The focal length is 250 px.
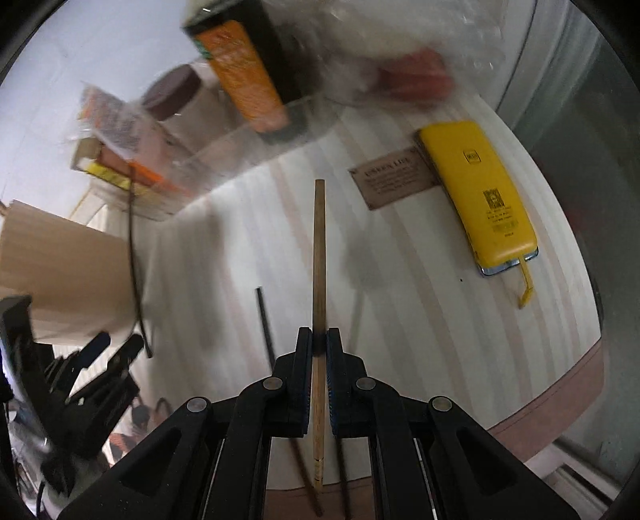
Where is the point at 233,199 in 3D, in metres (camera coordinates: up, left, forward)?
(0.079, 0.093, 0.242)

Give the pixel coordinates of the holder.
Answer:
[60, 272]

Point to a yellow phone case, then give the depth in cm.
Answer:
(480, 192), 16.8 cm

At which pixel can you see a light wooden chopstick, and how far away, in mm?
(319, 260), 134 mm

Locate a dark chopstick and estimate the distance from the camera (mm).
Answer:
(266, 324), 212 mm

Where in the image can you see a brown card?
[394, 182]

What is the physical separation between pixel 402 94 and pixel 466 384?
10.73 inches

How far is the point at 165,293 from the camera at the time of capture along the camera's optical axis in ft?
0.80

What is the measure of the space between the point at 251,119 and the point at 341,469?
33.0 centimetres

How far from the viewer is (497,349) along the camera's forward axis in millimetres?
165

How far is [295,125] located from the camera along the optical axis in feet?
0.66

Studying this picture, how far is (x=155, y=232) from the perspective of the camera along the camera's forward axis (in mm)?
263

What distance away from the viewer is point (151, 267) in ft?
0.84

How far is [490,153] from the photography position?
6.72 inches

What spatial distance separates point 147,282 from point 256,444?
0.29 m

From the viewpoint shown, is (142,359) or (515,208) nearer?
(515,208)

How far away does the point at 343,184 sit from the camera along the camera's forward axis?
0.730ft

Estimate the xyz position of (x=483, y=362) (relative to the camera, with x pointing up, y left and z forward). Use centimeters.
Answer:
(-7.6, -13.8, 16.6)

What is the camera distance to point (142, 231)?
0.27 meters

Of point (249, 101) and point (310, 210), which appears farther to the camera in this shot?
point (310, 210)

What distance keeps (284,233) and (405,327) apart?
137mm
